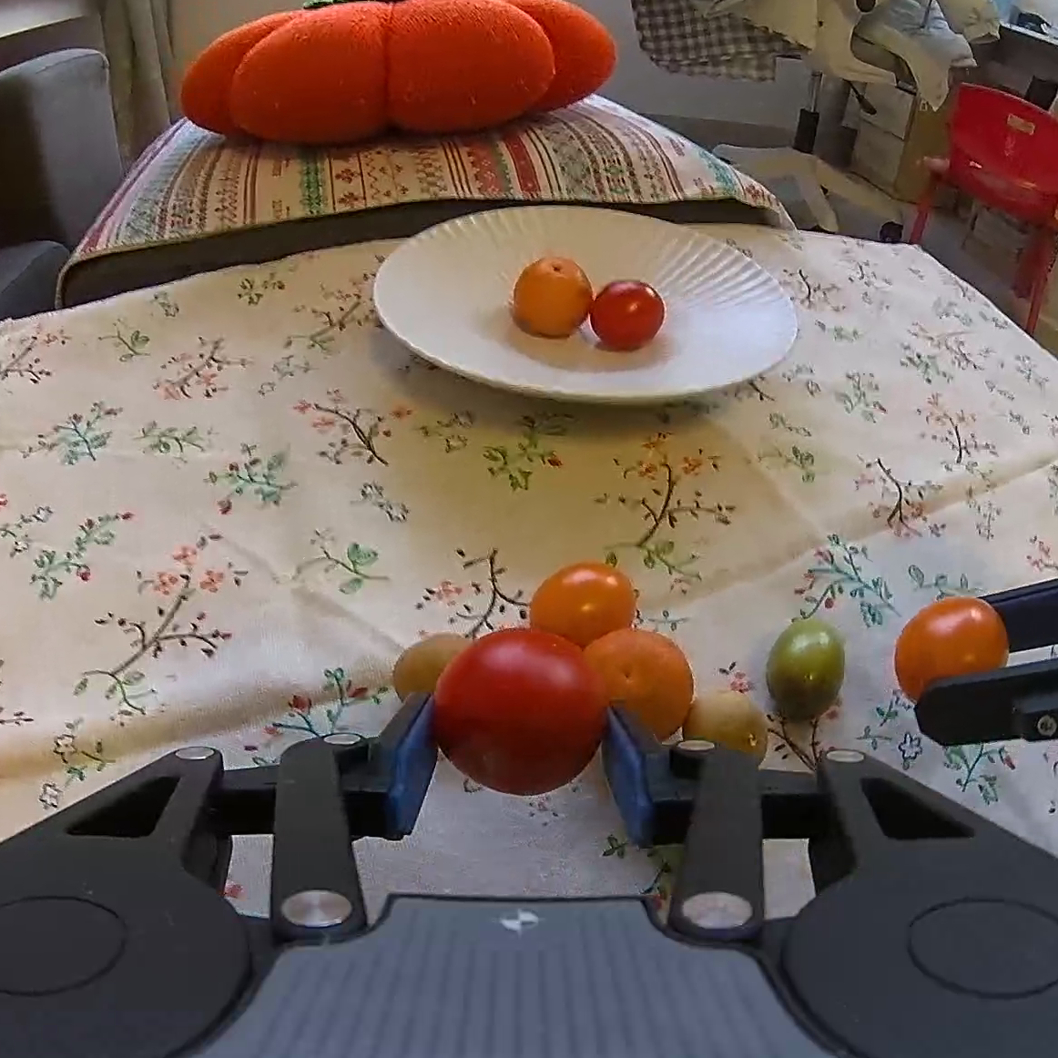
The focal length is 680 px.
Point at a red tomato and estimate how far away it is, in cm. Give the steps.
Location: (520, 703)
Opposite edges: (434, 712), (605, 712)
Size in the image = 605 - 434 = 171 px
Actual size ≈ 3.5 cm
Distance from the camera = focal length * actual size / size in the image = 680 * 3.5 / 171 = 13.9 cm
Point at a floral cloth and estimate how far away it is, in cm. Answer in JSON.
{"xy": [201, 502], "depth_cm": 26.3}
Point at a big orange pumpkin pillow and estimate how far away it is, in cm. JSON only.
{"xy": [424, 57], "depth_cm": 36.5}
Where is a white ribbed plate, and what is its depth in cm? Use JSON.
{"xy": [444, 288], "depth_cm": 33.8}
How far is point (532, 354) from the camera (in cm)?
32.9
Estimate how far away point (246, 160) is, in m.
0.420
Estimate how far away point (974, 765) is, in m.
0.190
